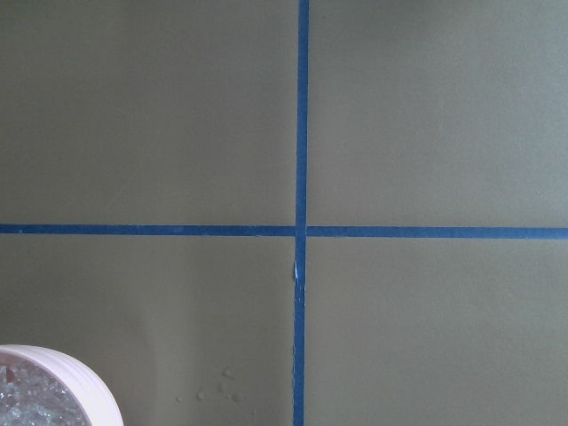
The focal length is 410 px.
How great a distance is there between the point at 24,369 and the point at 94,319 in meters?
0.07

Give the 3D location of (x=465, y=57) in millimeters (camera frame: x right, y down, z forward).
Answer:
(170, -146, 387)

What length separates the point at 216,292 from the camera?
0.40 meters

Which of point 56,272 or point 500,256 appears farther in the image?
point 56,272

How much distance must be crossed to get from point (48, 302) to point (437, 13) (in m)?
0.48

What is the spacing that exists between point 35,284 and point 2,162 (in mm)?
134

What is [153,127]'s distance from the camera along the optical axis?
0.42m

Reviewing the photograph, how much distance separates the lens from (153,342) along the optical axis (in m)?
0.40

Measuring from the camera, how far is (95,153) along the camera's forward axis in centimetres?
42.1

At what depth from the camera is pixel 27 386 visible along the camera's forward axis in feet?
1.20

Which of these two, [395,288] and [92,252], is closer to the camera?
[395,288]

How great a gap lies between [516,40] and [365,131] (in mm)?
164

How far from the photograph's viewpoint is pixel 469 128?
381 mm

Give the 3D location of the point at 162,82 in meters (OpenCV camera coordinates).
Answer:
(-0.125, -0.131, 0.419)

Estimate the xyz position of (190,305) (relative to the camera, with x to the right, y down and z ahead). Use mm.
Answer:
(-92, 91, 397)

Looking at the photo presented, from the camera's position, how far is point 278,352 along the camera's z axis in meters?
0.38

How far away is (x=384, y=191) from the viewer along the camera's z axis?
1.264 ft

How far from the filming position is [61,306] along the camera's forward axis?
0.41m

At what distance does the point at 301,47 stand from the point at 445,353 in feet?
1.05

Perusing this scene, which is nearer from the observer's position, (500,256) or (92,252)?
(500,256)

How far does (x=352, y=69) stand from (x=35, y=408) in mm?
425
